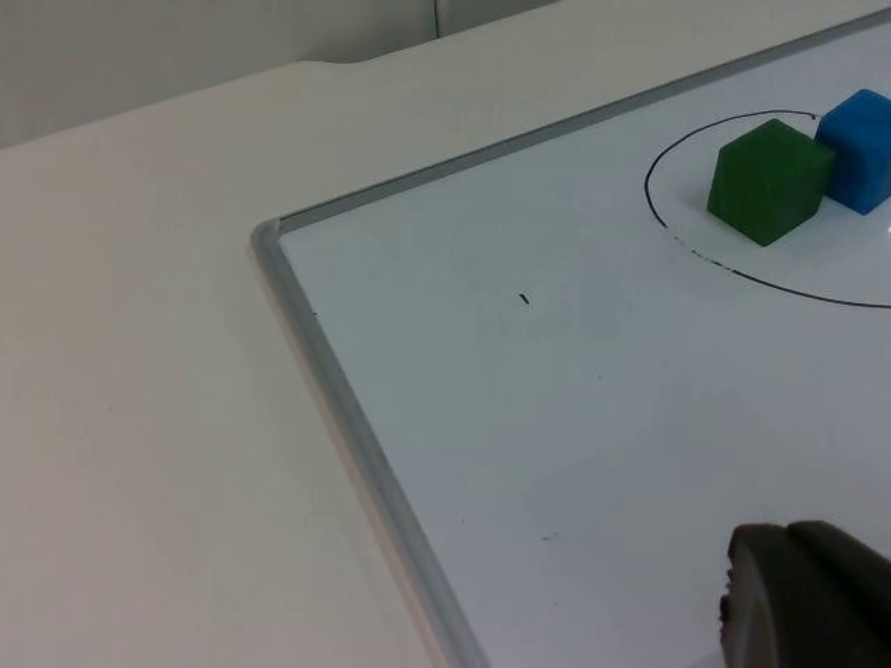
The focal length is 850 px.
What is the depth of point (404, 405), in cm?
48.0
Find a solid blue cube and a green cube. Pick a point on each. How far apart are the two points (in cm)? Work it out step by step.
Solid blue cube: pixel (855, 128), depth ≈ 53.2 cm
Green cube: pixel (771, 173), depth ≈ 51.4 cm
Difference across the image ≈ 6.5 cm
Depth difference = 53.2 - 51.4 = 1.8 cm
Total distance = √(difference across the image² + depth difference²) = √(6.5² + 1.8²) = 6.7 cm
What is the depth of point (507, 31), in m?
0.740
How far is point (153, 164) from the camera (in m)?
0.644
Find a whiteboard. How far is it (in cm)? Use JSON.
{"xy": [571, 400], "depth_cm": 47.5}
